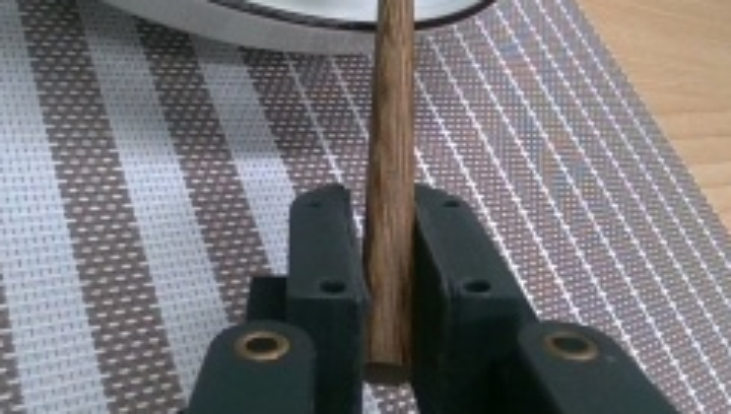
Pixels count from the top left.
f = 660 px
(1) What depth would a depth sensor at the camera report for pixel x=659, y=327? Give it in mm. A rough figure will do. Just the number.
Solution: 175
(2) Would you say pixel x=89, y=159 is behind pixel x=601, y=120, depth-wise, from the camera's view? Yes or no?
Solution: no
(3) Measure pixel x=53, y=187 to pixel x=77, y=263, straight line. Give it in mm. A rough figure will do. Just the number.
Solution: 14
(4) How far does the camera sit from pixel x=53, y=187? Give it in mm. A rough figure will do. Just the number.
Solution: 106
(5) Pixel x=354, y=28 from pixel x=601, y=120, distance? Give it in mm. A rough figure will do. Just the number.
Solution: 134
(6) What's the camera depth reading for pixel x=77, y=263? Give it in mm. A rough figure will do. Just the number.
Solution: 102
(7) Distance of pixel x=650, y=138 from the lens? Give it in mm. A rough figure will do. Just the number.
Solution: 226
